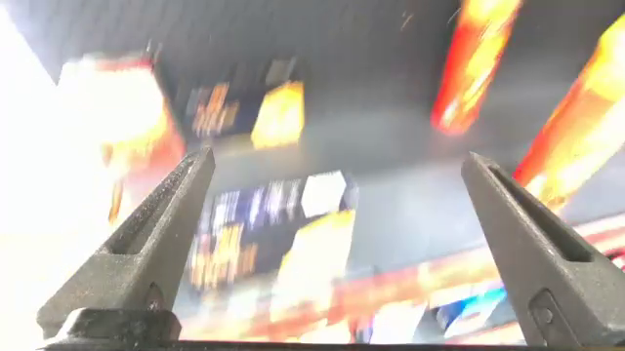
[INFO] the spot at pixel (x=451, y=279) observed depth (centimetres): 32.8
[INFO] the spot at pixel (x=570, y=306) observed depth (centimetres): 7.0
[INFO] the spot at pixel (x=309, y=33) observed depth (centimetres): 39.7
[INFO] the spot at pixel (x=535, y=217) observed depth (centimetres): 8.9
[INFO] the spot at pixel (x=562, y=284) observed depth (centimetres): 7.2
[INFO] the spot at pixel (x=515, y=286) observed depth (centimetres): 9.0
